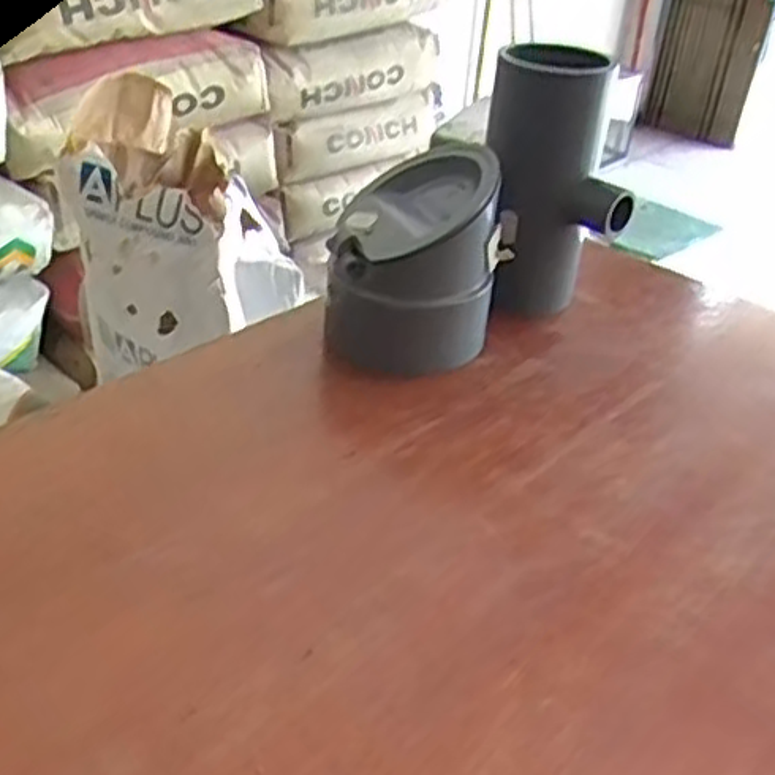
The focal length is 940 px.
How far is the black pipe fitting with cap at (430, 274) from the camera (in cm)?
53.8
